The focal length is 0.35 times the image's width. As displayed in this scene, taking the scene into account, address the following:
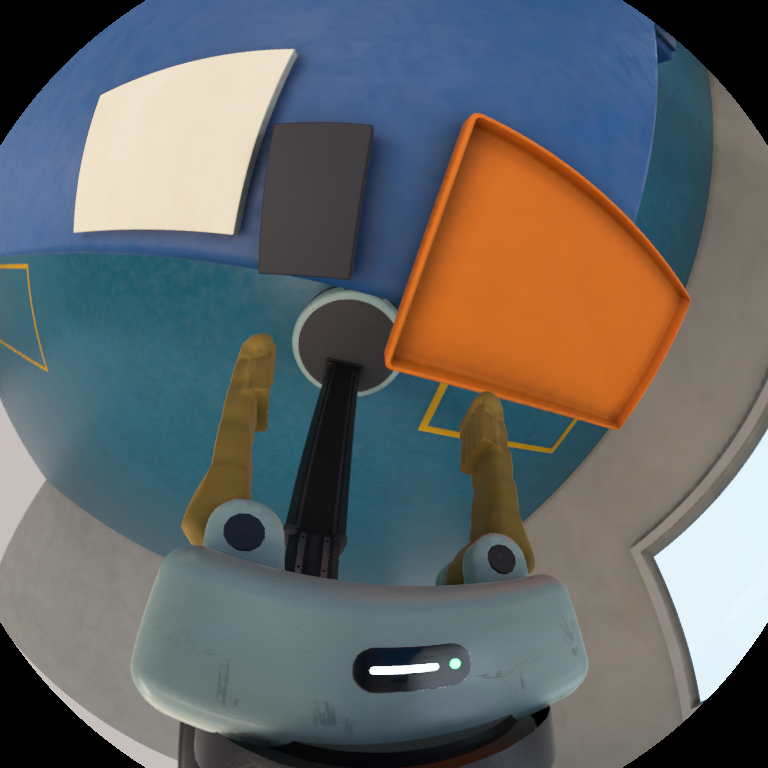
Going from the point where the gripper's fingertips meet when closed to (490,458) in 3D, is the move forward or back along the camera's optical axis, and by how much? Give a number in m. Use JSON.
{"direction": "back", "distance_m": 0.035}

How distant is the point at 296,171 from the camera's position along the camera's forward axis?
177 millimetres

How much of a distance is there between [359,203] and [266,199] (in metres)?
0.085

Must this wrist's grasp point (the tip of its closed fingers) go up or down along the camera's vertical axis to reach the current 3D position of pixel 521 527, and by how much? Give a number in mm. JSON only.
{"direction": "down", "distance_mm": 44}

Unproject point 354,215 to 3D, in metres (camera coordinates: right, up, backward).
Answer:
(-0.025, 0.145, -0.203)

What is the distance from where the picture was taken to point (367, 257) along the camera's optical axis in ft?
0.822

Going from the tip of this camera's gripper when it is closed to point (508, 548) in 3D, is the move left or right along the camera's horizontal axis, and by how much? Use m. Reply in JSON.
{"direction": "right", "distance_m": 0.039}

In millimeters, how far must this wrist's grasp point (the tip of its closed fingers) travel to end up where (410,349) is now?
174

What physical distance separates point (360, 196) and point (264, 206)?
0.087 meters

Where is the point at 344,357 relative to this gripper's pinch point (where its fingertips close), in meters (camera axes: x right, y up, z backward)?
(-0.138, 0.097, -0.839)

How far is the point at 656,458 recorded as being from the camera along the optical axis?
1071 millimetres

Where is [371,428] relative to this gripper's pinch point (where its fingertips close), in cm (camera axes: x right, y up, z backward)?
(-6.2, -23.3, -128.8)

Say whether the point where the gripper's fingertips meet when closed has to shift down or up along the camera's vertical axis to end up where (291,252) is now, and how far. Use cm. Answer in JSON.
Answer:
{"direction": "up", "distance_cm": 12.0}

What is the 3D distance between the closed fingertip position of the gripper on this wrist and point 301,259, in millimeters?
159

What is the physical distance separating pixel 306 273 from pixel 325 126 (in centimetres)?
14.1

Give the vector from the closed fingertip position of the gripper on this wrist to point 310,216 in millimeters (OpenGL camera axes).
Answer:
(-60, 147, -65)

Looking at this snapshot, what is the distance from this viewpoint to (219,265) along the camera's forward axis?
0.937m

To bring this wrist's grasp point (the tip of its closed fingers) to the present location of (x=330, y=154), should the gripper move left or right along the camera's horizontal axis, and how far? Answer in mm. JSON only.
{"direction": "left", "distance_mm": 41}

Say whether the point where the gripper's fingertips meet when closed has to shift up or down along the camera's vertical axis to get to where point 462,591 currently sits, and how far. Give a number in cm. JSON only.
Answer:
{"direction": "down", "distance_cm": 3.8}

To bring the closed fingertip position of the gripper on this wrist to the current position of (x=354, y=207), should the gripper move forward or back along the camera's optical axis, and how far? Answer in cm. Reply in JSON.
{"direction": "forward", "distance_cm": 6.3}
